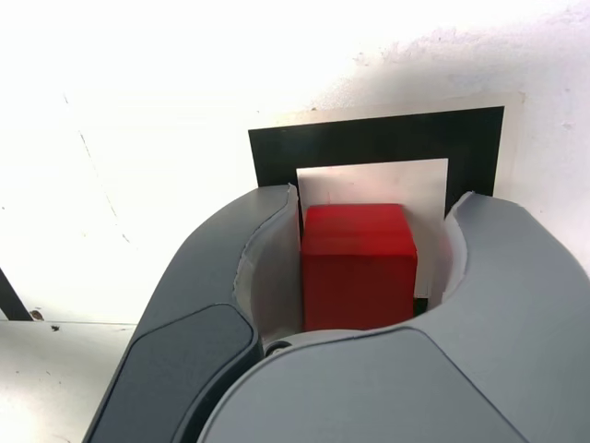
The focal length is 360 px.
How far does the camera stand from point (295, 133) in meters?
0.147

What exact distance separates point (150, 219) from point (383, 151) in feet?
0.380

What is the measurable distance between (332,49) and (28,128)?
144mm

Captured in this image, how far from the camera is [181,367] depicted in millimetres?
64

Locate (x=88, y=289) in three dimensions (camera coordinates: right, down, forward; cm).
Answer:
(-12.0, 4.0, 21.0)

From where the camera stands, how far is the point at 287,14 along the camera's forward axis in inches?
5.01

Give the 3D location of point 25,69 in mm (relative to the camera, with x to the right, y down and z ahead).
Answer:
(-115, -65, 153)

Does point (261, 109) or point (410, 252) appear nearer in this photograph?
point (410, 252)

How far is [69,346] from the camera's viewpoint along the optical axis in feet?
0.786

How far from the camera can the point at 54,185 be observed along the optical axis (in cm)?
17.9

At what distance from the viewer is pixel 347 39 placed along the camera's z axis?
128mm

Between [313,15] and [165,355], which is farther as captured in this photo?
[313,15]

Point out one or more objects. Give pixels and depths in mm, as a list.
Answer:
- red cube (358, 263): 123 mm

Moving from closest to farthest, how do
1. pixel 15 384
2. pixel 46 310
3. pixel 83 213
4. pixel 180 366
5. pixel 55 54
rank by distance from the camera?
pixel 180 366, pixel 55 54, pixel 83 213, pixel 46 310, pixel 15 384

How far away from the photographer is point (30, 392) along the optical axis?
10.85 inches

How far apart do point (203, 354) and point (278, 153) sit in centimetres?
10.2

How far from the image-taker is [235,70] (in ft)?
0.456

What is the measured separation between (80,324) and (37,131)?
124 mm
